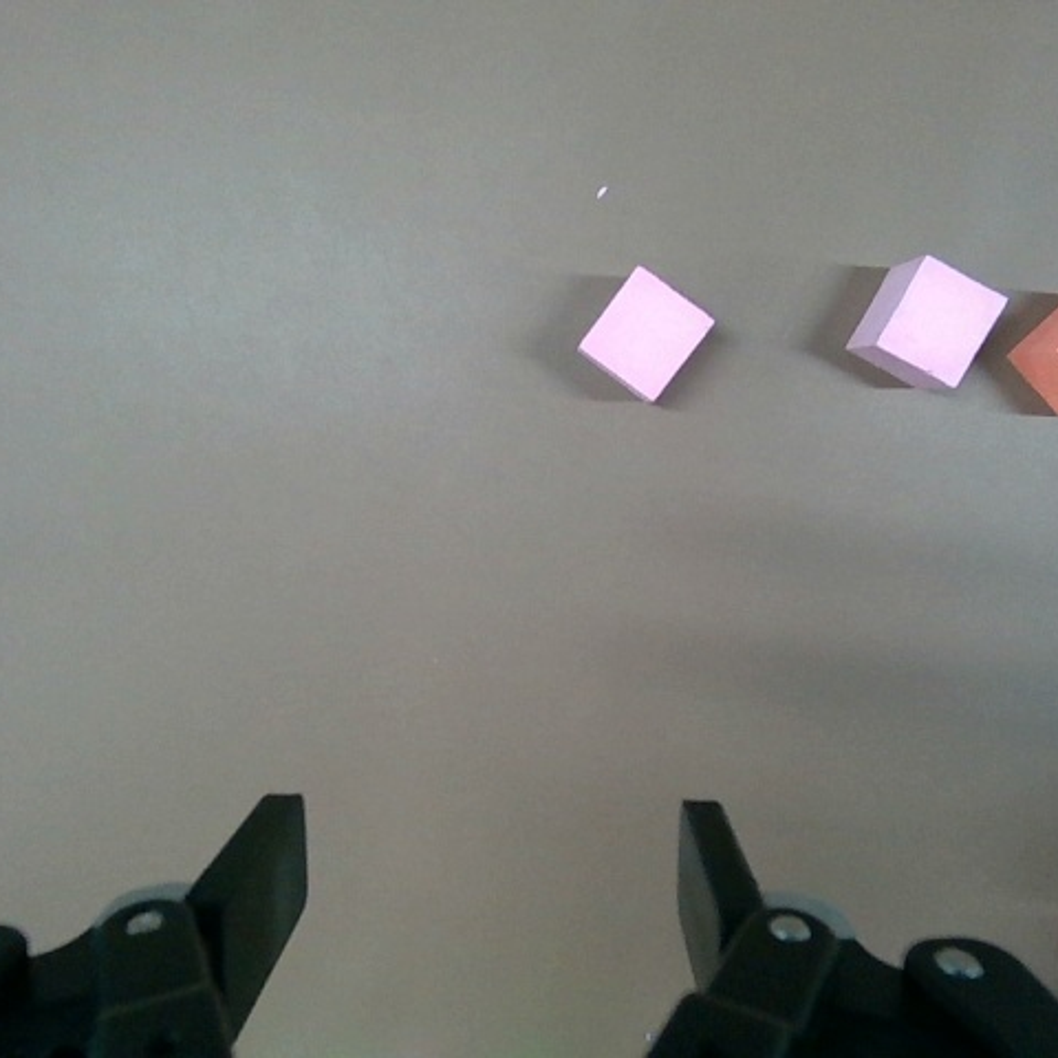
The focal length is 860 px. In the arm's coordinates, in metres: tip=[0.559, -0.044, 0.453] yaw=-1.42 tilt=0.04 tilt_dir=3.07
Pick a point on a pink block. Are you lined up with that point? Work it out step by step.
Pink block: pixel (649, 331)
Going straight down, the gripper lands at: (536, 546)
Error right in the image ≈ 0.075 m
Error up in the image ≈ 0.143 m
Image right, in the arm's axes = (cos(yaw), sin(yaw)) = (cos(-1.42), sin(-1.42)) = (0.150, -0.989)
Image up, in the arm's axes = (-sin(yaw), cos(yaw)) = (0.989, 0.150)
Move = error right × image right + error up × image up = 0.075 × (0.150, -0.989) + 0.143 × (0.989, 0.150) = (0.153, -0.053) m
Goal = tip + move = (0.559, -0.044) + (0.153, -0.053) = (0.712, -0.097) m
Length of the move = √(0.153² + (-0.053)²) = 0.162 m
Lined up (within 0.02 m)? 0.162 ≥ 0.02, so no
